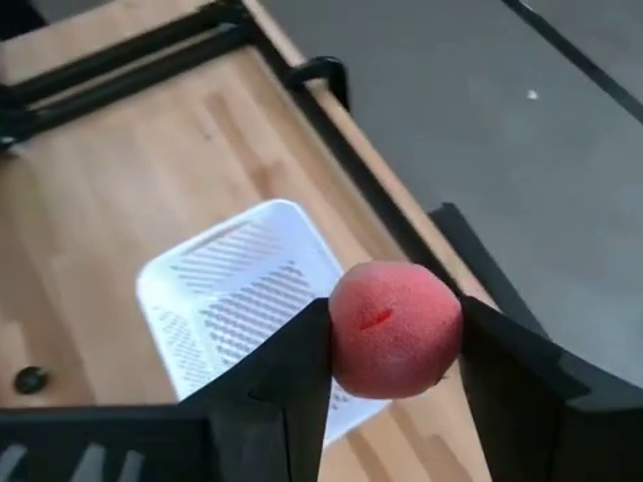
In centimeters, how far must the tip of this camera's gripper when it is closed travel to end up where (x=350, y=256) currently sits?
34.0

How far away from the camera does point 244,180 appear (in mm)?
499

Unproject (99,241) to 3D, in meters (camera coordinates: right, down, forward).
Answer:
(-0.233, 0.001, 0.481)

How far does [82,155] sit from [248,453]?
0.57 metres

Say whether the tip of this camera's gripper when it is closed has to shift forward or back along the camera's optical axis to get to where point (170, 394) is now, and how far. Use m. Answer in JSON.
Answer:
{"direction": "forward", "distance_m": 0.298}

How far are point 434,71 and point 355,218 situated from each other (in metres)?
1.46

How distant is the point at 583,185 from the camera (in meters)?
1.44

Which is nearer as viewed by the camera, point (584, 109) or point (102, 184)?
point (102, 184)

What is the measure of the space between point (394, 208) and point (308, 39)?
1.61 meters

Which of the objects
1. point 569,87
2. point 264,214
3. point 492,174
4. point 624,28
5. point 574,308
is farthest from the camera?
point 624,28

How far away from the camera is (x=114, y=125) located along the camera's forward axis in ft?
1.80

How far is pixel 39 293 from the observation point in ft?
1.51

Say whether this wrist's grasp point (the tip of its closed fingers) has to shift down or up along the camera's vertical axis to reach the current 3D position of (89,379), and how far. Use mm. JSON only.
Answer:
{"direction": "down", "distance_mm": 109}

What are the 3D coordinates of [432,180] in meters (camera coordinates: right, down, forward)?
(0.388, -0.212, 1.492)

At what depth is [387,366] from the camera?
0.09 meters

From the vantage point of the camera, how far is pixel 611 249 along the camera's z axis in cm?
132.8

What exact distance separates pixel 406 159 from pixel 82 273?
1245 millimetres

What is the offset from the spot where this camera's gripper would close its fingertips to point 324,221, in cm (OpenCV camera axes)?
(-1.5, -3.9, 36.0)

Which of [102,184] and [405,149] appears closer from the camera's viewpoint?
[102,184]

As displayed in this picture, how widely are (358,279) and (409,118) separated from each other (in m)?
1.62

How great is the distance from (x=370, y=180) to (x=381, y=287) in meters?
0.39

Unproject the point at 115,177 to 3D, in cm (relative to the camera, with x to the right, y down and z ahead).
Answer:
(-23.2, -7.2, 51.5)

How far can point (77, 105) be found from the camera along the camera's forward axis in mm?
555

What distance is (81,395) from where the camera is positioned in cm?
41.3

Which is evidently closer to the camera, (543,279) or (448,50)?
(543,279)

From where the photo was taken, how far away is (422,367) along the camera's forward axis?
0.09 m

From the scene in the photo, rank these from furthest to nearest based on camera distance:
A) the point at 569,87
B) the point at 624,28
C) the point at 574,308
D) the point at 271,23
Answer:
the point at 624,28, the point at 569,87, the point at 574,308, the point at 271,23
